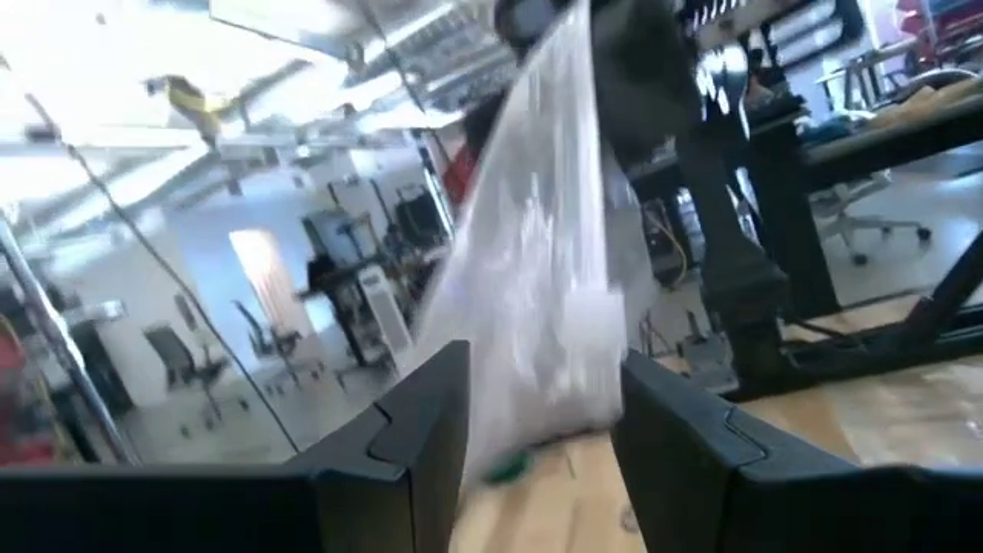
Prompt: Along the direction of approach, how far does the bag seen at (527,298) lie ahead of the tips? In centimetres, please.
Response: About 1.0 cm.

